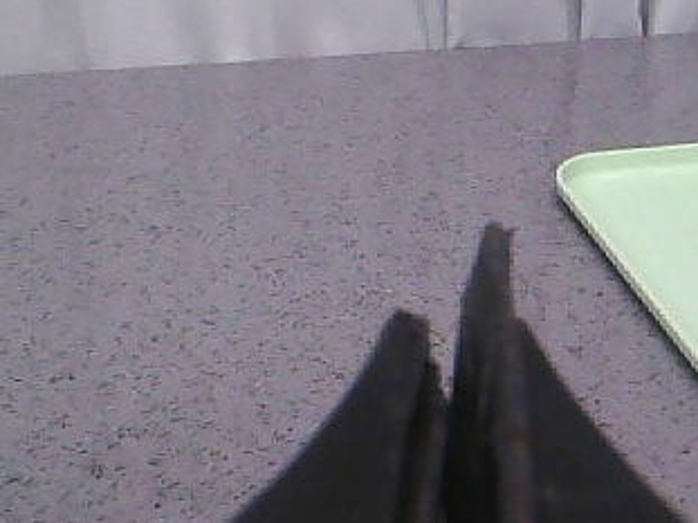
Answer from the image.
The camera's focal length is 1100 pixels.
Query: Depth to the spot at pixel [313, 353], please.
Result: Its depth is about 18.8 inches.
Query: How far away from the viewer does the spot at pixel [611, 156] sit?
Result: 24.3 inches, roughly.
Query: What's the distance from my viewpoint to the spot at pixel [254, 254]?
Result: 21.8 inches from the camera.
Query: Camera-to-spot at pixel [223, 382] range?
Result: Its depth is about 18.2 inches.
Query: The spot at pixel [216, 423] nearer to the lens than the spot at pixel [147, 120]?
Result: Yes
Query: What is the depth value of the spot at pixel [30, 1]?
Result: Roughly 30.1 inches from the viewpoint.
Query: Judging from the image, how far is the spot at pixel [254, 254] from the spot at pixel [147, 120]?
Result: Looks like 7.7 inches.
